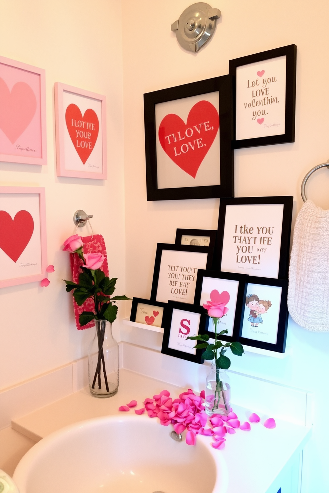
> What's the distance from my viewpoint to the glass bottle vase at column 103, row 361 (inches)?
The depth is 61 inches.
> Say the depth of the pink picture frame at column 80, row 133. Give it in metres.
Its depth is about 1.58 metres.
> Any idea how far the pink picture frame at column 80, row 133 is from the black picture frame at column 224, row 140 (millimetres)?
Best guess: 389 millimetres.
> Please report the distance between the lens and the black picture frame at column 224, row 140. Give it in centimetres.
Close to 150 centimetres.
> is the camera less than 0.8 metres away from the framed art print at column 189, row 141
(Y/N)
N
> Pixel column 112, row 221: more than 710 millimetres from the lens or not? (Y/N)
Y
